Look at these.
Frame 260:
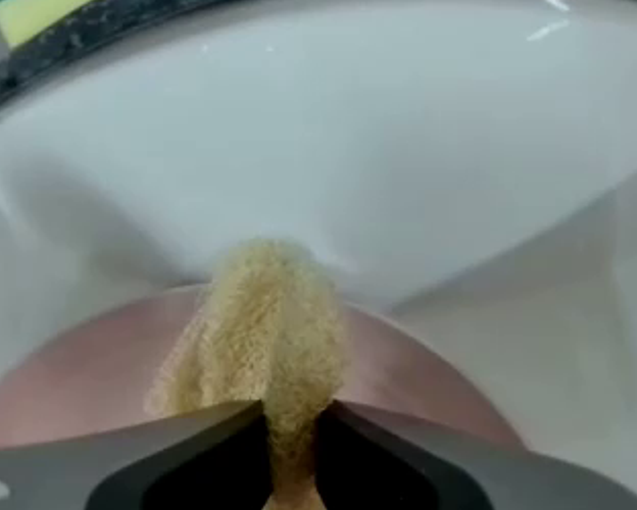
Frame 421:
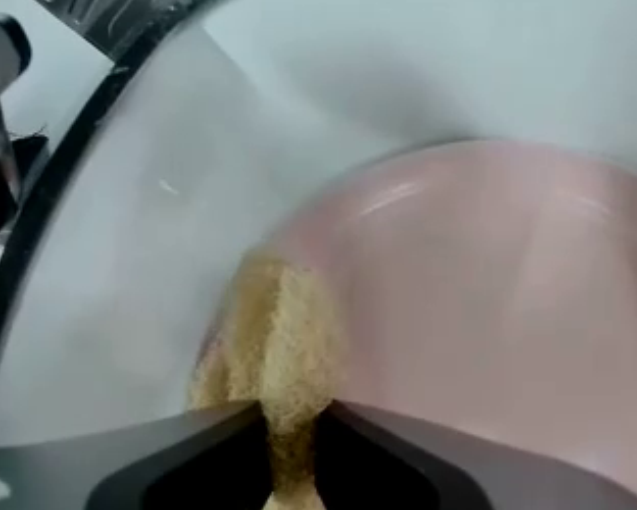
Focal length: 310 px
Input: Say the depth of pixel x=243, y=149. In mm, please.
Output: 193 millimetres
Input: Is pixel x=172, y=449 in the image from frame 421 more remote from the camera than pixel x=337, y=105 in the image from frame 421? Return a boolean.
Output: False
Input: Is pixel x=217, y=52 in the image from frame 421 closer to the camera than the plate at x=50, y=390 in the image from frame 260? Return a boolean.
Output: False
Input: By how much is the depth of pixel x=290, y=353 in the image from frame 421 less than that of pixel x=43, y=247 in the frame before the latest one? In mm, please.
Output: 57 millimetres
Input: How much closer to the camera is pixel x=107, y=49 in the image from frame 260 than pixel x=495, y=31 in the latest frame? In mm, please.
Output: 24 millimetres
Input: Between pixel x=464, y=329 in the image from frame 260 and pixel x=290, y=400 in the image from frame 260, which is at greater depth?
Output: Pixel x=464, y=329 in the image from frame 260
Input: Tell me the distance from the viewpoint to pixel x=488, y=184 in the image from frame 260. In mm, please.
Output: 95 millimetres
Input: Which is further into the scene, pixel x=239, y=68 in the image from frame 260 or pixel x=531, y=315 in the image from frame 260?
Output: Pixel x=531, y=315 in the image from frame 260
